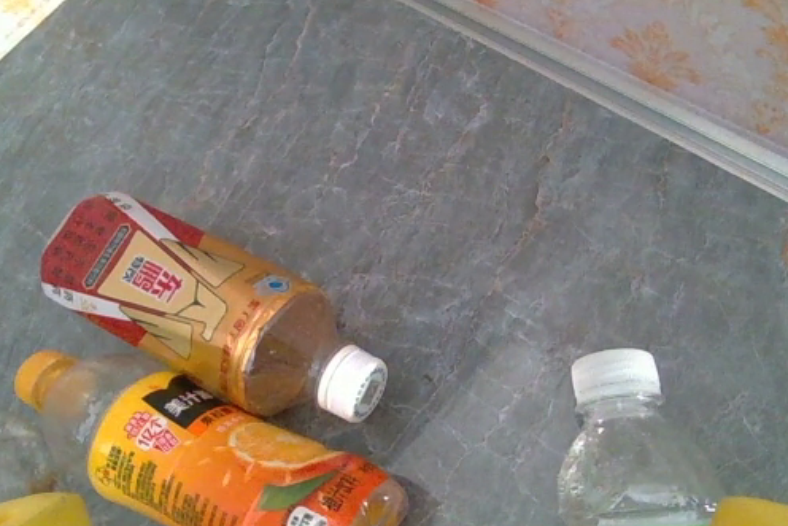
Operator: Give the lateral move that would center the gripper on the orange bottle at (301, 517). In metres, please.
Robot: 0.035 metres to the left, roughly.
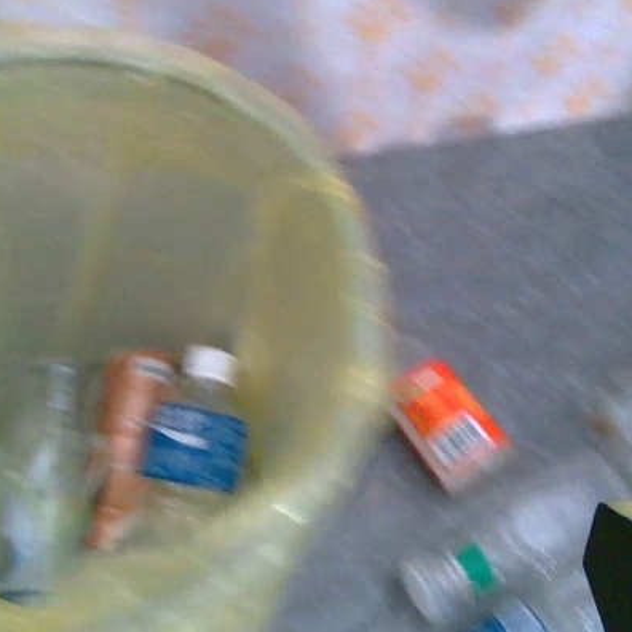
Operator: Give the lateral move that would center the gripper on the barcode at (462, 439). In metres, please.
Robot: 0.129 metres to the right, roughly.
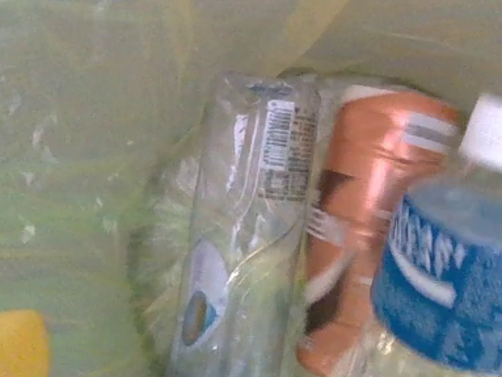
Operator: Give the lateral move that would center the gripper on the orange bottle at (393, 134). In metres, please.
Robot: 0.048 metres to the right, roughly.
